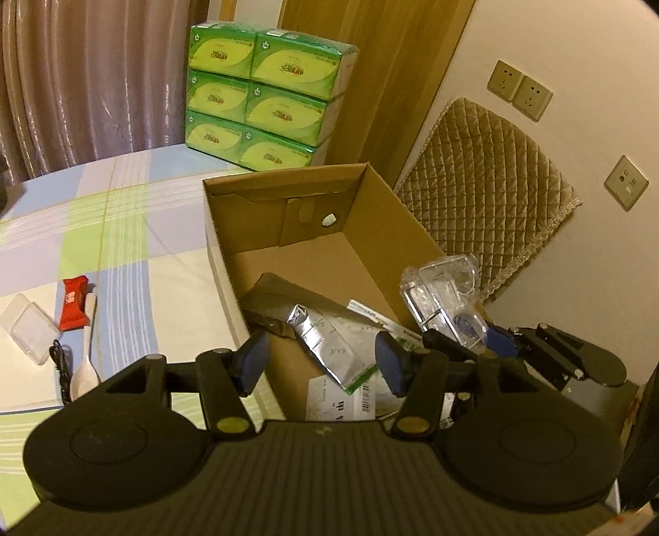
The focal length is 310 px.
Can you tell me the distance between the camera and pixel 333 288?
0.411 m

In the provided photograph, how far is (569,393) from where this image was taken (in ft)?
0.413

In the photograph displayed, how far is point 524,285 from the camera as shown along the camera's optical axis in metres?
0.674

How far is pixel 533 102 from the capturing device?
1.700 feet

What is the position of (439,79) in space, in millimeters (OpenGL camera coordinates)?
(329, 519, -714)

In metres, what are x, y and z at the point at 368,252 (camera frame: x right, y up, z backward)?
(0.063, 0.014, -0.432)

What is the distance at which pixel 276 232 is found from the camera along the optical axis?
40.8 centimetres

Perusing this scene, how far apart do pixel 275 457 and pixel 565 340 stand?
220 mm

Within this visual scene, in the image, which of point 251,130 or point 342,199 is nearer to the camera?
point 342,199

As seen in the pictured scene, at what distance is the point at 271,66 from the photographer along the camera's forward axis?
1.263 ft

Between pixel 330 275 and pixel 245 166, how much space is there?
10.44 inches

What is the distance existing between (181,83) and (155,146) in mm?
351

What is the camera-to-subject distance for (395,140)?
0.846 m

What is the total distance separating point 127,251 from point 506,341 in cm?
44.7

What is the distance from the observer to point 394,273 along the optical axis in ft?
1.275

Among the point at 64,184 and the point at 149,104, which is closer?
the point at 64,184

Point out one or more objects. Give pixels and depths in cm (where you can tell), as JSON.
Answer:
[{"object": "clear lid", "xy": [29, 327]}, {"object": "black cable", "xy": [60, 366]}, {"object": "red packet", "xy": [74, 303], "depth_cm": 27.5}, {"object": "open cardboard box", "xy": [383, 215], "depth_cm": 38.2}, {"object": "white spoon", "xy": [84, 363], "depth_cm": 25.7}, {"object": "silver foil pouch", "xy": [325, 342], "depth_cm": 29.5}]

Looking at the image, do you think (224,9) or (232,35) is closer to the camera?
(232,35)
